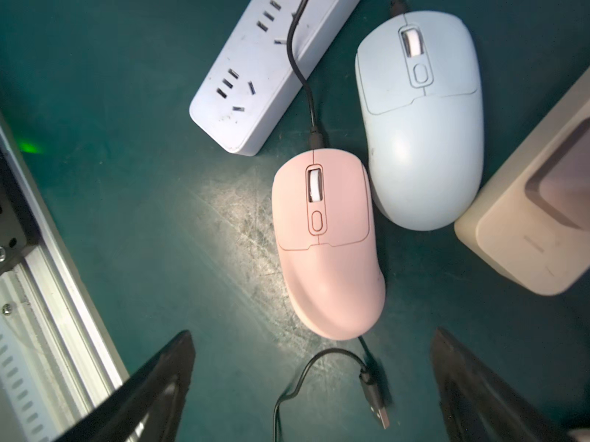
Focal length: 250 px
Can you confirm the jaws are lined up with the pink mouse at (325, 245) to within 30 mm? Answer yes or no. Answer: yes
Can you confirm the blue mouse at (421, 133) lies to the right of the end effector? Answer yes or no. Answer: yes
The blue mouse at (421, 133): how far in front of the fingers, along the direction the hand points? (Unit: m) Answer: around 0.062 m
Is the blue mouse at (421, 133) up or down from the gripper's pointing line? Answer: up
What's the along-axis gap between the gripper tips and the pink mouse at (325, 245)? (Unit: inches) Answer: around 1.8 in
